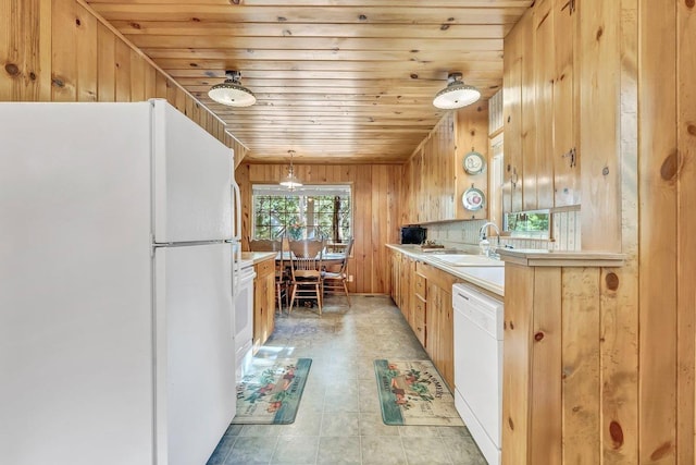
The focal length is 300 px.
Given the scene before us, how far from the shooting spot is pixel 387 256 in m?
5.38

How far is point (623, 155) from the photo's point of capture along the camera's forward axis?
961 millimetres

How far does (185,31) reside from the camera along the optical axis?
67.4 inches

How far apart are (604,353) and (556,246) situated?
893 millimetres

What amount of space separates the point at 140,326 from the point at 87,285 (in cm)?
22

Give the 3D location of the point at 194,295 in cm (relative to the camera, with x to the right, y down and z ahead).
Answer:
(-63, 26, 124)

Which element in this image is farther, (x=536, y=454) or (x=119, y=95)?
(x=119, y=95)

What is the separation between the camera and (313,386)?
7.26ft

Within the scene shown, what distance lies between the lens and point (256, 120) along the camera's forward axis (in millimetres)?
3211

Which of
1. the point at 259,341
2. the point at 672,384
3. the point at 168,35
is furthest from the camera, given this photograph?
the point at 259,341

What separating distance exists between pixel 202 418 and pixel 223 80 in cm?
221

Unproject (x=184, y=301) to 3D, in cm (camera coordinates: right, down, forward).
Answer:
(-63, 26, 117)

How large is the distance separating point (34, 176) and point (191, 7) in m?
1.12

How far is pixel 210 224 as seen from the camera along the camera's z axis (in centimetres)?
140

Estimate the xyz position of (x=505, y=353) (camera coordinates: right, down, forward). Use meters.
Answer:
(0.59, 0.45, 1.13)

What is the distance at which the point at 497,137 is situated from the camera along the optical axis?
264 cm

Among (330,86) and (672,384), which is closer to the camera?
(672,384)

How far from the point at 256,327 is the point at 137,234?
1.89 m

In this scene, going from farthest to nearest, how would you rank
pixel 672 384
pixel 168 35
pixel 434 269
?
pixel 434 269, pixel 168 35, pixel 672 384

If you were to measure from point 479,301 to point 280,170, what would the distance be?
4.54 meters

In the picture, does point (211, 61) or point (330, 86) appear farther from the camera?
point (330, 86)

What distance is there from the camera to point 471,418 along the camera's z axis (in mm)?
1614

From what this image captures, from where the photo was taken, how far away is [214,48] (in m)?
1.88
